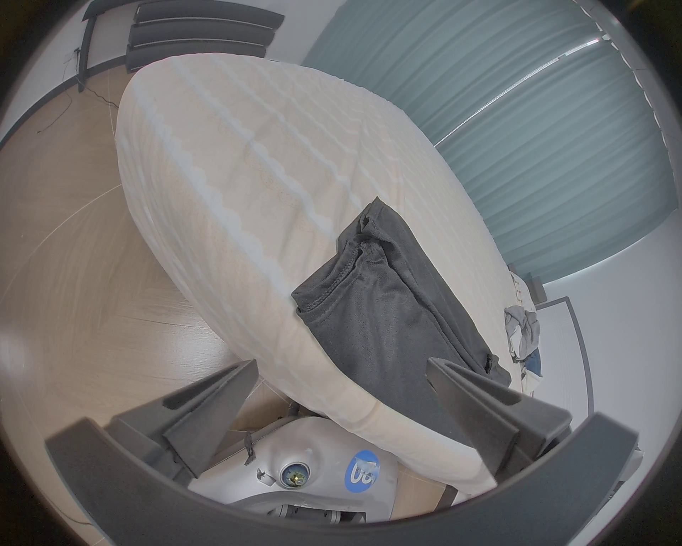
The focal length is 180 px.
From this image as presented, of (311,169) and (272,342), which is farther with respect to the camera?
(311,169)

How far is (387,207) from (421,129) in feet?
5.192

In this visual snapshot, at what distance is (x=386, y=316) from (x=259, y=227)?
150 millimetres

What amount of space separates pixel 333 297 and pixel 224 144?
190 mm

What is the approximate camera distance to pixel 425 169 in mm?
519

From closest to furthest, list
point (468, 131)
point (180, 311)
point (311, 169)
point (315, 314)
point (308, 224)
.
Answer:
point (315, 314) < point (308, 224) < point (311, 169) < point (180, 311) < point (468, 131)

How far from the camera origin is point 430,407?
195mm

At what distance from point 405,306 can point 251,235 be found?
17.6cm

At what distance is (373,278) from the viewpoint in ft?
0.624

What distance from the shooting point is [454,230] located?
46.3 cm

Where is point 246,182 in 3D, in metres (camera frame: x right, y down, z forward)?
(-0.088, -0.085, 0.151)

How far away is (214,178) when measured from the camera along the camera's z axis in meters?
0.135

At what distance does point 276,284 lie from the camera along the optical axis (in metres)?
0.147

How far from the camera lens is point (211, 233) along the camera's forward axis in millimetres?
134

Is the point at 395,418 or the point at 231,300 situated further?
the point at 395,418

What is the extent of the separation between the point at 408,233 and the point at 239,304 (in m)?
0.234

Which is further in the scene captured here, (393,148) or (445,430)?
(393,148)

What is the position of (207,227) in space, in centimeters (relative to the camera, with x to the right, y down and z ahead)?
(-11.2, -3.9, 13.3)

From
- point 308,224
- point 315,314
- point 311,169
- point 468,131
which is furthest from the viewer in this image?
point 468,131

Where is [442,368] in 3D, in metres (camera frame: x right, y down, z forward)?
(0.051, 0.047, 0.078)

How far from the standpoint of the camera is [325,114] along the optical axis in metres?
0.288

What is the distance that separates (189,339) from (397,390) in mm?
477

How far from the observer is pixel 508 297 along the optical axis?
0.772 meters
